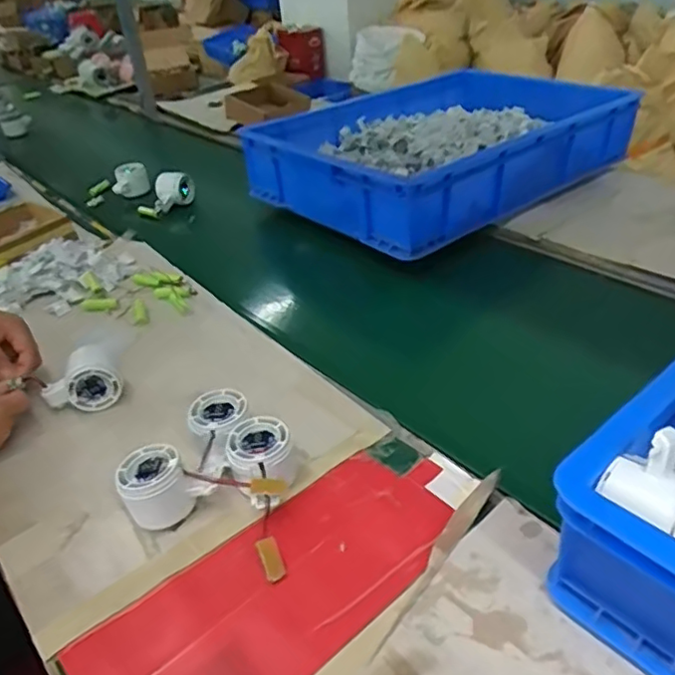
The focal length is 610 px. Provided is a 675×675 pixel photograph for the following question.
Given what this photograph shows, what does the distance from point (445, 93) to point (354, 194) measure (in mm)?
515

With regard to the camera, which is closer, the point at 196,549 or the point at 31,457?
the point at 196,549

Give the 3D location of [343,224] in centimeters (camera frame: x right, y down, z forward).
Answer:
(1.0, -16.8, 90.5)

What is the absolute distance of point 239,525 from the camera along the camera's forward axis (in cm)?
51.8

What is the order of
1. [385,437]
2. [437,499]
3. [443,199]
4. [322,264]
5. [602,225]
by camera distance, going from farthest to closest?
[322,264] > [602,225] > [443,199] > [385,437] > [437,499]

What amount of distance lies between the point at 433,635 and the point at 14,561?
0.349m

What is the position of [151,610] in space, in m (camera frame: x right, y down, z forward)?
(-0.143, 0.211, 0.469)

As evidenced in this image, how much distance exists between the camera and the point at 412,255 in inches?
32.73

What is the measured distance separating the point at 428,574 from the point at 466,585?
0.095 feet

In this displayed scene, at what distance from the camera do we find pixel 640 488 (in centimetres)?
37.5

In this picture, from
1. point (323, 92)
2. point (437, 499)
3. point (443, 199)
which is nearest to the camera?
point (437, 499)

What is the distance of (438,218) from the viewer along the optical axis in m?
0.824

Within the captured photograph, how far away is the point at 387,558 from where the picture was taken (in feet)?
1.583

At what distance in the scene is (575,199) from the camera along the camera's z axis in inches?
38.74

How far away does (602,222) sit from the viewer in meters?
0.924

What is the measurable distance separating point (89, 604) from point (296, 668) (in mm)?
176

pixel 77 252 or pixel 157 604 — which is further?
pixel 77 252

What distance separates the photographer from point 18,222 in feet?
3.421

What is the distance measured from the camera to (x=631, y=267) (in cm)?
78.2

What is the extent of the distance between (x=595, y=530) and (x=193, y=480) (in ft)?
1.056

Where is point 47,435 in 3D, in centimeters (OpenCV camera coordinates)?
(-30.6, 10.3, 64.2)

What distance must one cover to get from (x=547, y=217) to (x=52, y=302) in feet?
2.441

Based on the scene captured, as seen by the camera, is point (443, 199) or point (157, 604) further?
point (443, 199)
